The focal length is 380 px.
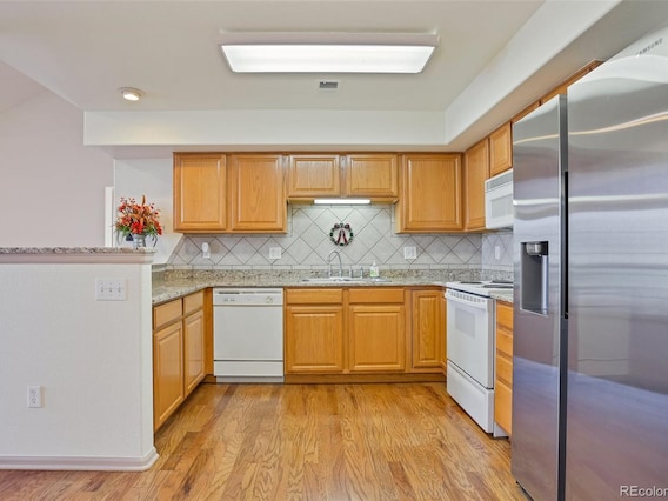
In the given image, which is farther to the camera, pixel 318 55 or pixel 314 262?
pixel 314 262

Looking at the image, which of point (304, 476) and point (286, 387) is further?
point (286, 387)

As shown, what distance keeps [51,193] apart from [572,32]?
18.1ft

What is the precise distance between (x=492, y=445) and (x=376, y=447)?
694mm

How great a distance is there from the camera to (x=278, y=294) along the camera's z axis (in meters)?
3.33

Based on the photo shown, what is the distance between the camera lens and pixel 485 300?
2473 millimetres

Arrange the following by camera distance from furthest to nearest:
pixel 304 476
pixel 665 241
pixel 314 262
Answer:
pixel 314 262 > pixel 304 476 > pixel 665 241

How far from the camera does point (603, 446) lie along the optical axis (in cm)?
133

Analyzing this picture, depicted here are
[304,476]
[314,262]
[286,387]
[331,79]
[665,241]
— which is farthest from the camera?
[314,262]

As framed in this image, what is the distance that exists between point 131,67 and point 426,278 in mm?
3026

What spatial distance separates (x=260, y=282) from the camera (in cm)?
340

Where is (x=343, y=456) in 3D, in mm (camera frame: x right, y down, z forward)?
(54, 1149, 2146)

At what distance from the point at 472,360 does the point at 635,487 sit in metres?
1.48

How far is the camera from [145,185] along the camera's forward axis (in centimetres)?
379

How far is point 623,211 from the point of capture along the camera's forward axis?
1250 millimetres

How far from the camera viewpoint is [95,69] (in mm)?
2486

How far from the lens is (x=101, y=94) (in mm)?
2877

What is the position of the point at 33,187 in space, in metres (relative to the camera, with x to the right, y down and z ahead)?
(-3.83, -0.80, 4.77)

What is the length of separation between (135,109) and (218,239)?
135 centimetres

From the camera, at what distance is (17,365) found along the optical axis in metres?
1.97

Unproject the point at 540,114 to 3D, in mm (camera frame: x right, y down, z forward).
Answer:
(901, -594, 1720)

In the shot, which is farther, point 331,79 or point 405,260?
point 405,260

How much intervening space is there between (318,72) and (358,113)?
907 mm
